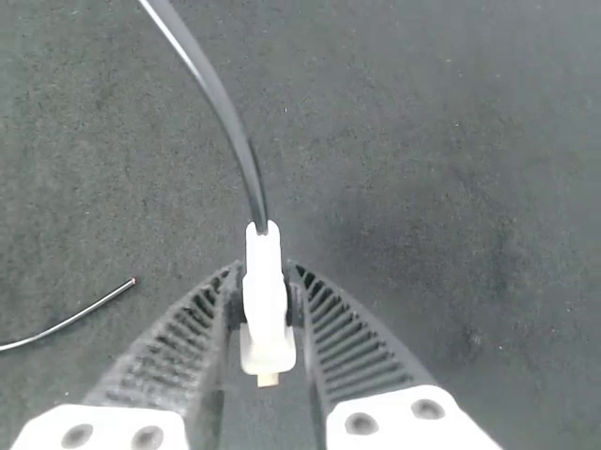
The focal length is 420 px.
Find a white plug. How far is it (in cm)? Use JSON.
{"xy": [268, 349], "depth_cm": 12.2}
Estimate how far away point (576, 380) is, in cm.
21.7
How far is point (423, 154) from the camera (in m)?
0.23
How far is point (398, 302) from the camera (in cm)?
21.4
